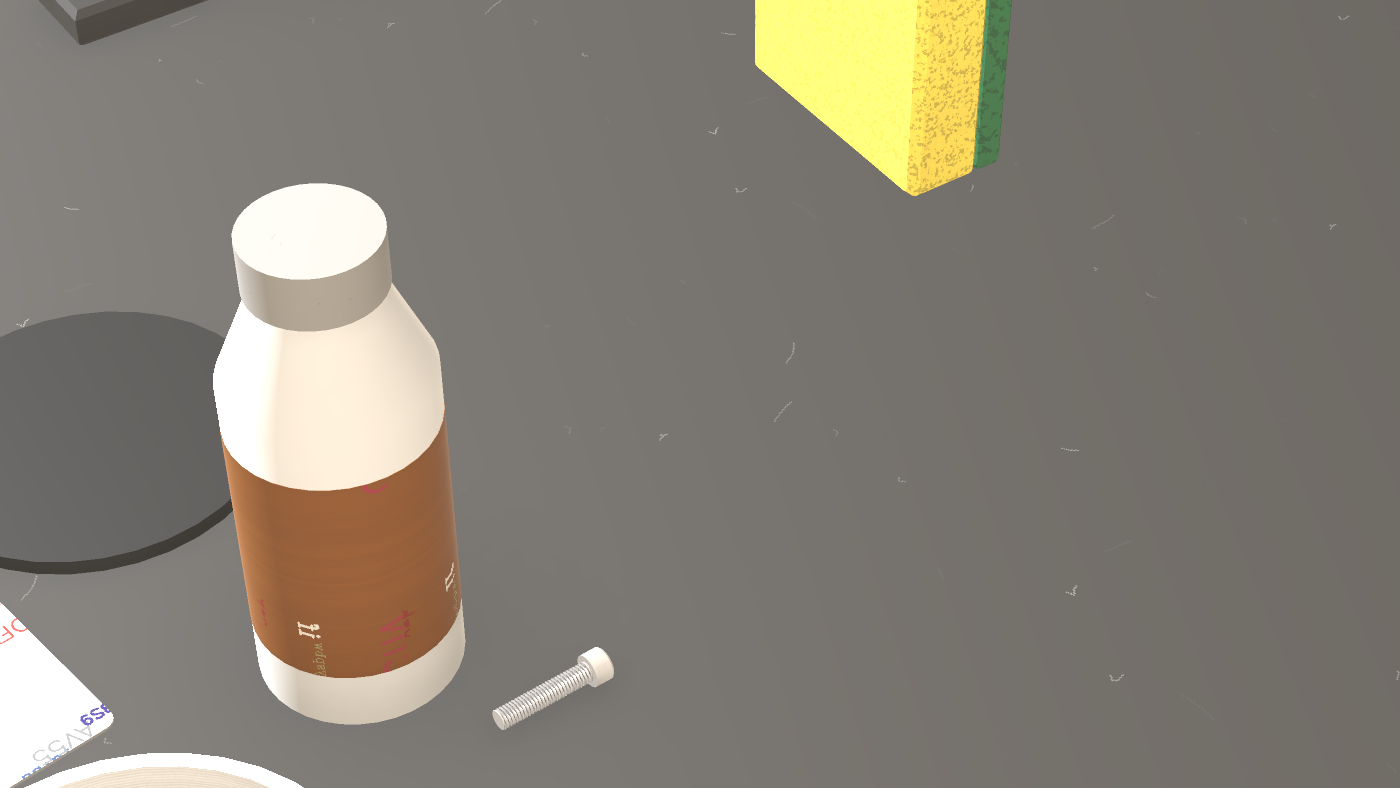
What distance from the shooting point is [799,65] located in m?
0.604

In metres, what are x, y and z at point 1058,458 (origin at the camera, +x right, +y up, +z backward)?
(0.086, -0.015, -0.653)

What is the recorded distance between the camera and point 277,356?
1.745ft

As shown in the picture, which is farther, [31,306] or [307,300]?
[31,306]

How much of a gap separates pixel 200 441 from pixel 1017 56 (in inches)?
10.50

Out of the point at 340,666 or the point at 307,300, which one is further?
the point at 340,666

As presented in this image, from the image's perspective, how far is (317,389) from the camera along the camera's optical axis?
0.533 m

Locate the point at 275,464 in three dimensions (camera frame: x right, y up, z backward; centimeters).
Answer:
(-8.4, -1.4, -54.2)

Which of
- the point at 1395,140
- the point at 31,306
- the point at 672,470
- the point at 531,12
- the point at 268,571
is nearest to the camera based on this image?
the point at 268,571

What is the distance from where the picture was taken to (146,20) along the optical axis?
0.789m

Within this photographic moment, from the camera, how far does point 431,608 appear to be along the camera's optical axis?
58.0 centimetres

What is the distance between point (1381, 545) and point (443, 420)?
0.224m

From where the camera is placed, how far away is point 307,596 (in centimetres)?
56.6

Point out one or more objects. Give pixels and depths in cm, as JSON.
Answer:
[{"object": "bottle", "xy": [338, 463], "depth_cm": 54.0}]

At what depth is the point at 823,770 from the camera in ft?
1.907

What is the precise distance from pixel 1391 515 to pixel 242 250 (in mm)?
280

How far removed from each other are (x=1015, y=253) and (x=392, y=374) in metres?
0.226

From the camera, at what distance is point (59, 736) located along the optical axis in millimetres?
588
